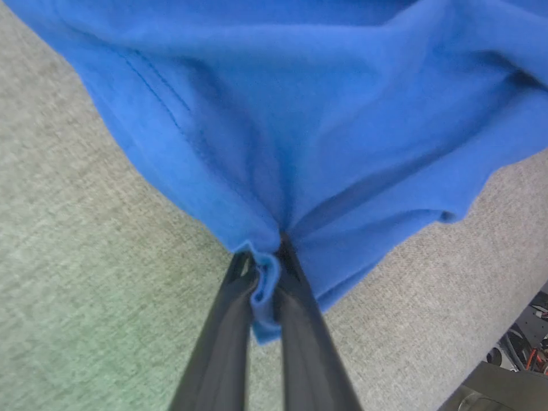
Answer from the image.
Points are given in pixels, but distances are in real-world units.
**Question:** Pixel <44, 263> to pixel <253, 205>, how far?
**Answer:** around 7 cm

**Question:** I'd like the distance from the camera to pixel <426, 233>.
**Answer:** around 12 cm

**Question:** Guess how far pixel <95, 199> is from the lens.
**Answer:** around 9 cm

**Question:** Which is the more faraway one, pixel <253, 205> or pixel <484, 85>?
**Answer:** pixel <484, 85>

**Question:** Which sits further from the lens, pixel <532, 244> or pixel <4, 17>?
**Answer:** pixel <532, 244>

